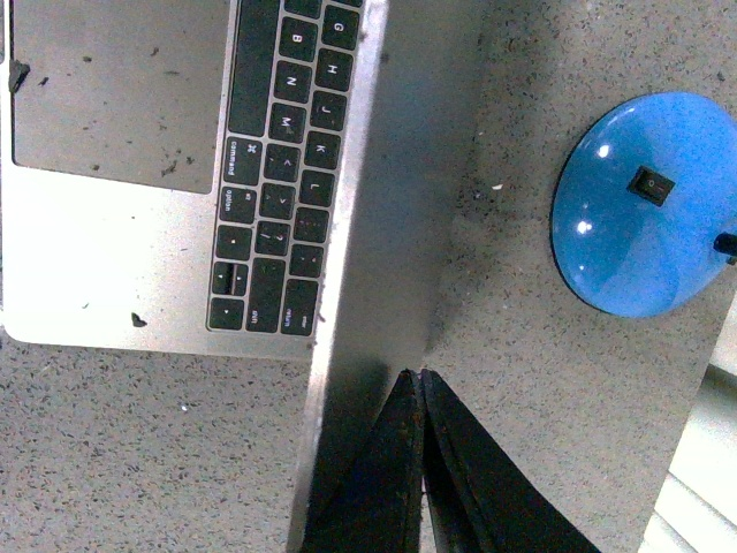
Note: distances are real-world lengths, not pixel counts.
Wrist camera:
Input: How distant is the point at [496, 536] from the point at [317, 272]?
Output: 20 centimetres
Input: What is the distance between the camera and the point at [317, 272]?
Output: 25 centimetres
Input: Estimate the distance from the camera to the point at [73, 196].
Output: 21 centimetres
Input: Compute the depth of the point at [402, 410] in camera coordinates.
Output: 8 centimetres
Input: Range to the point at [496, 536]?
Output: 6 centimetres
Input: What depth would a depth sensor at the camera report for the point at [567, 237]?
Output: 27 centimetres
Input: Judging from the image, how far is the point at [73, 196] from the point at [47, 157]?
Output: 2 centimetres
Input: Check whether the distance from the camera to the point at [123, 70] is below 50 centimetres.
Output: yes
